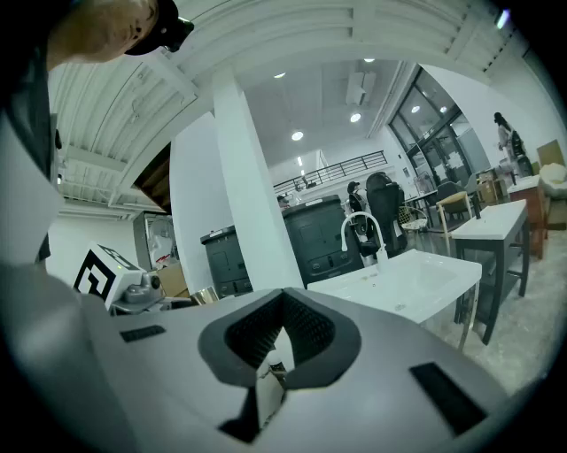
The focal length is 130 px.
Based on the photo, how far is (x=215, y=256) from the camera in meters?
1.054

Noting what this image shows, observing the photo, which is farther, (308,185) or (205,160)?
(308,185)

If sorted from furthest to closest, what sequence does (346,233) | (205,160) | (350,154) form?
1. (350,154)
2. (205,160)
3. (346,233)

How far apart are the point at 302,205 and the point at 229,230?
59.4 centimetres

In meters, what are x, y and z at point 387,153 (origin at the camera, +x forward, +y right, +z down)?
(5.346, 5.313, -3.600)

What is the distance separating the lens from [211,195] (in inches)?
53.09

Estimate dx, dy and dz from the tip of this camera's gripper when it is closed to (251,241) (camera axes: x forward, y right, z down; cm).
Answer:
(53.4, -15.1, 3.2)

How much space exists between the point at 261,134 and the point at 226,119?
537.7 cm

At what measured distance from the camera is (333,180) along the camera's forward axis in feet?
20.284

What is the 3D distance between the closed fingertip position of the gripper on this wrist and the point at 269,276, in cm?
54.8

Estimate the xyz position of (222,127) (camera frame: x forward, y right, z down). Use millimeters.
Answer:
(736, -405, -643)

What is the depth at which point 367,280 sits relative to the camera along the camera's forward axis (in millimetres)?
604

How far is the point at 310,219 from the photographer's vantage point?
99.2 cm

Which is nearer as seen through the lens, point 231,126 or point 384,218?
point 231,126

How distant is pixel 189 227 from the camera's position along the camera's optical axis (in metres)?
1.119

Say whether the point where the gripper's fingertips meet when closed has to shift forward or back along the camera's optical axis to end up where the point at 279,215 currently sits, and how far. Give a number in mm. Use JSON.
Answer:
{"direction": "forward", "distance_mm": 668}

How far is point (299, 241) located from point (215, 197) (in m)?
1.039

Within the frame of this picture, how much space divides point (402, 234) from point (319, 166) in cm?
628.7

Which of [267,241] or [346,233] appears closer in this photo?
[267,241]

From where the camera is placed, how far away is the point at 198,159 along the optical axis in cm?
131.2

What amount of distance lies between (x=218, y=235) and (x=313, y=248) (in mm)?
749

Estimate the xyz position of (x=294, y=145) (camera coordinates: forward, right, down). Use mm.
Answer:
(5877, 532, -3768)

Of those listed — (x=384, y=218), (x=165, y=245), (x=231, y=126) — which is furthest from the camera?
(x=165, y=245)

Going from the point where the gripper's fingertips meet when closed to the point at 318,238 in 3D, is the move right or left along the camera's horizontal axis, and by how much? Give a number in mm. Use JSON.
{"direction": "right", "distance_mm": 268}

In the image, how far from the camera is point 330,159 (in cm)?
612.3

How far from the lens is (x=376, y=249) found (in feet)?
3.801

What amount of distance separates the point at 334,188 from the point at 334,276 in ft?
19.770
